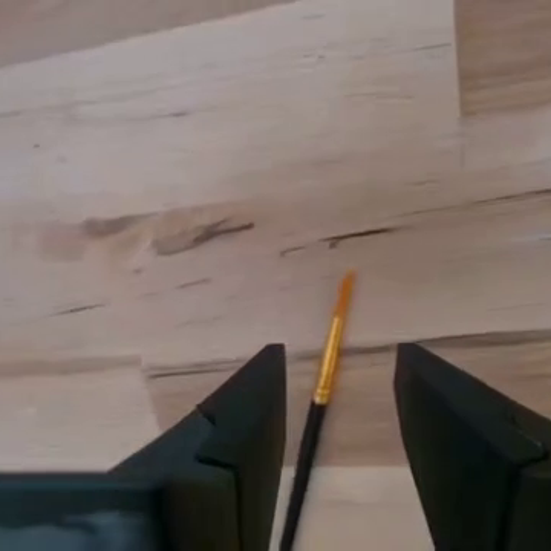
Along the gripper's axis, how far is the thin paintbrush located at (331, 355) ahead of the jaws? 1.1 inches forward.
